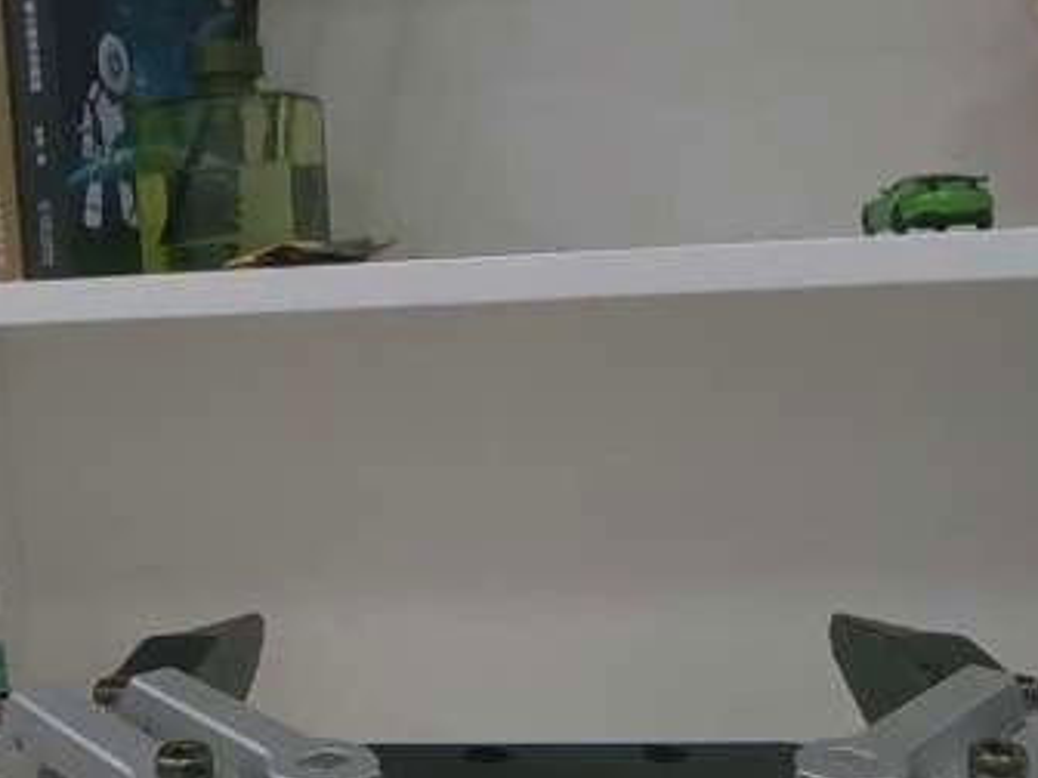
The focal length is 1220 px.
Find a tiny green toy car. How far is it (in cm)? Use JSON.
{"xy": [931, 202], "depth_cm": 49.0}
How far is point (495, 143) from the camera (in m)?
0.718
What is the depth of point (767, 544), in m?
0.711
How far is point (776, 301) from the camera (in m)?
0.697
